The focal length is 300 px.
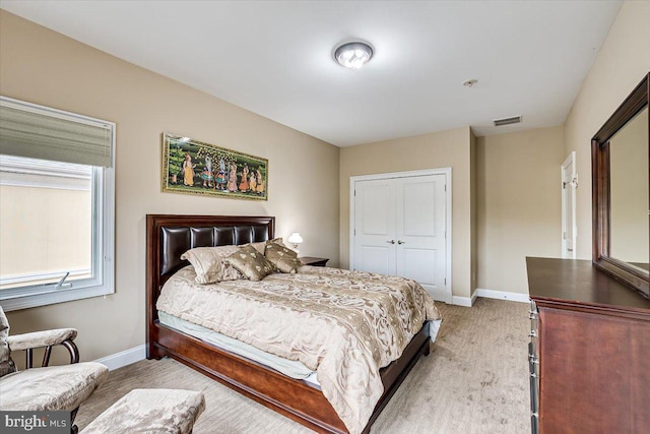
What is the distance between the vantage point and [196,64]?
8.72 ft

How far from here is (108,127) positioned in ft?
8.16

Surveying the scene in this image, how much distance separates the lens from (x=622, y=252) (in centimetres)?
162

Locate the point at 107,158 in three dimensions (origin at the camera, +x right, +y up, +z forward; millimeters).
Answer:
(-1833, 496, 2484)

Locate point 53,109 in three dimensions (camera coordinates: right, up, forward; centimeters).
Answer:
(-202, 80, 220)

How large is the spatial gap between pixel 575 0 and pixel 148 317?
4040mm

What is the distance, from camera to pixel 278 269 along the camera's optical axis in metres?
3.12

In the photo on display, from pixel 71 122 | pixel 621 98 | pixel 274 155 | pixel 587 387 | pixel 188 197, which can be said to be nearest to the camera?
pixel 587 387

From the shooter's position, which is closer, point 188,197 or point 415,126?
point 188,197

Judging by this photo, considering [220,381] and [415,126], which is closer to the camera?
[220,381]

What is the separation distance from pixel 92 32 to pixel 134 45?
0.26 m

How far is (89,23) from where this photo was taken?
2.12m

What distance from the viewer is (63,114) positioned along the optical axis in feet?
7.38

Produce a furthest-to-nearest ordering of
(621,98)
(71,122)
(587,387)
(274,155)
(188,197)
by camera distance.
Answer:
1. (274,155)
2. (188,197)
3. (71,122)
4. (621,98)
5. (587,387)

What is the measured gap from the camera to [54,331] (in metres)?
1.73

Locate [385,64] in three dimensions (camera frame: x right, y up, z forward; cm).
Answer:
(54, 135, 262)

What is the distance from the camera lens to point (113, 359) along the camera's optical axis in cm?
251

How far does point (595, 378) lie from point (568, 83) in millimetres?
3125

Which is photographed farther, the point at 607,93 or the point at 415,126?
the point at 415,126

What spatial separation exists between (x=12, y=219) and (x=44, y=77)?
105 cm

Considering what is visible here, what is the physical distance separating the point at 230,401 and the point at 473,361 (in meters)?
2.10

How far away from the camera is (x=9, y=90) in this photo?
6.64 feet

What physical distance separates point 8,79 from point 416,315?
11.3 ft
